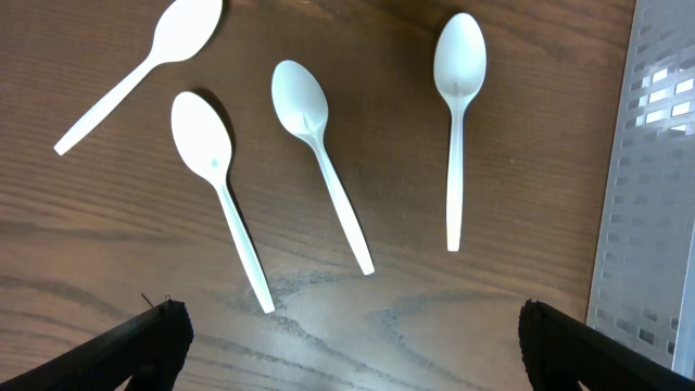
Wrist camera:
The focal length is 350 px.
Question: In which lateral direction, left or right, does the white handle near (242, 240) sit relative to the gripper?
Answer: left

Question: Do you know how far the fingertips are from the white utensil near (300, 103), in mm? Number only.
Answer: 192

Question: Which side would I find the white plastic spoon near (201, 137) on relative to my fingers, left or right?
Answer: left

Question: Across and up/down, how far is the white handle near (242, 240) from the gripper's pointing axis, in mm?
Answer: left 79 and down 72

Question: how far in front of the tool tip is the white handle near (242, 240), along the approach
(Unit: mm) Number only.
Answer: 149

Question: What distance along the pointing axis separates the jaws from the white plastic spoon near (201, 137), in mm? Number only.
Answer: 174

